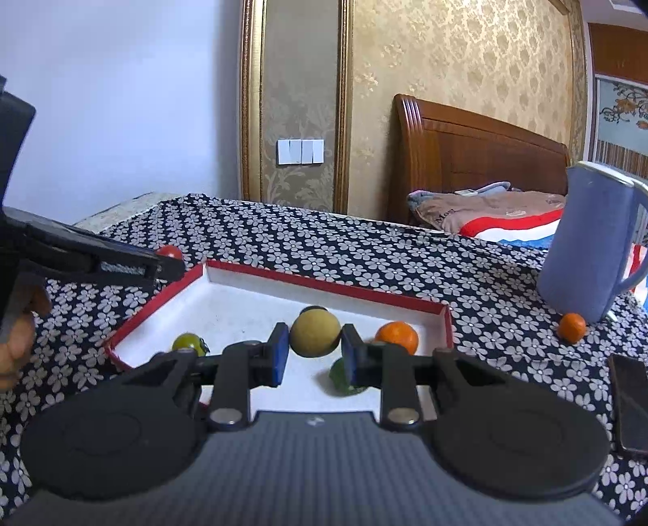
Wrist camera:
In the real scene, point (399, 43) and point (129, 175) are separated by 121 centimetres, point to point.
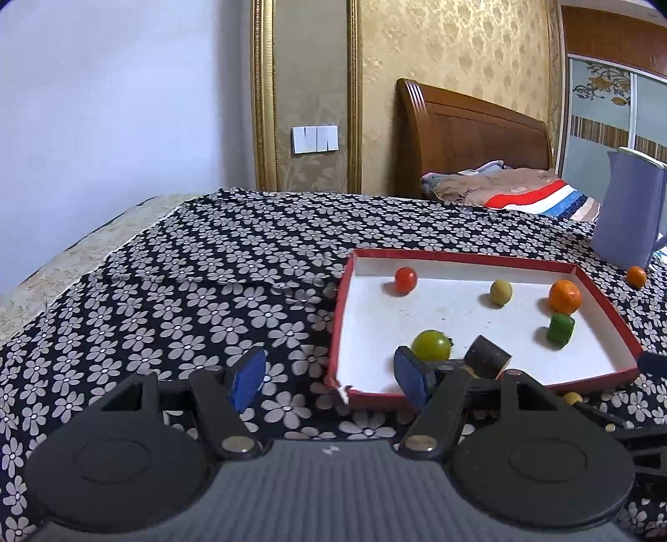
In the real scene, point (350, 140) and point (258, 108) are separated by 38 centimetres, point to point.
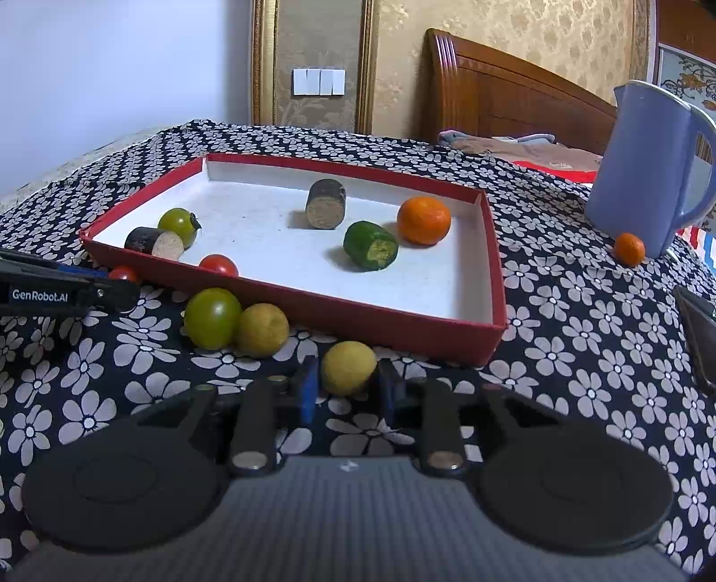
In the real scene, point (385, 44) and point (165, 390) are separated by 125 centimetres, point to point.
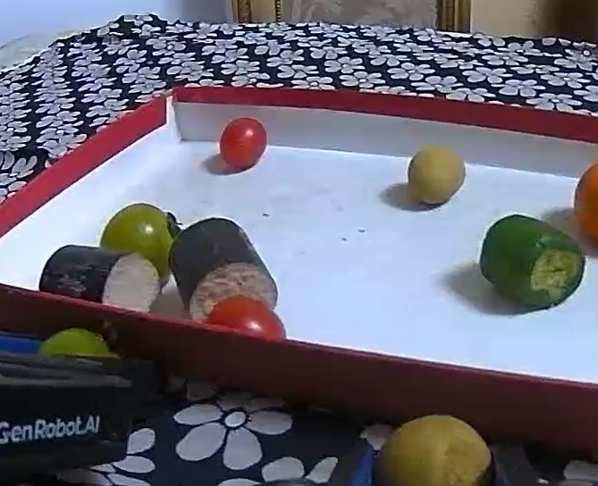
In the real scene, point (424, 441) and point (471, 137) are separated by 23 centimetres, point to point.
